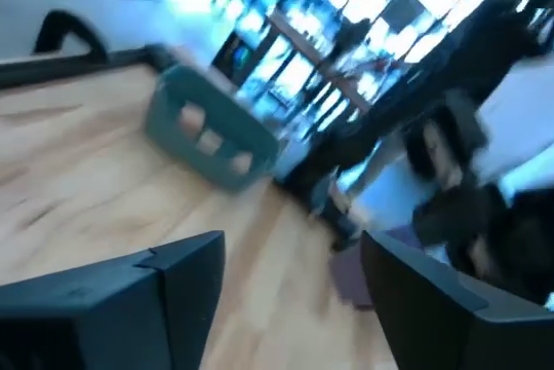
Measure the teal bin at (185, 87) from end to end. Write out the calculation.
Physical size ≈ 17.9 cm
Opposite edges: (155, 91), (262, 174)
Size in the image = √((262 - 155)² + (174 - 91)²) = 135 px
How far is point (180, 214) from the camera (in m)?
0.421
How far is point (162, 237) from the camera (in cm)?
38.0
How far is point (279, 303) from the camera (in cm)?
43.2
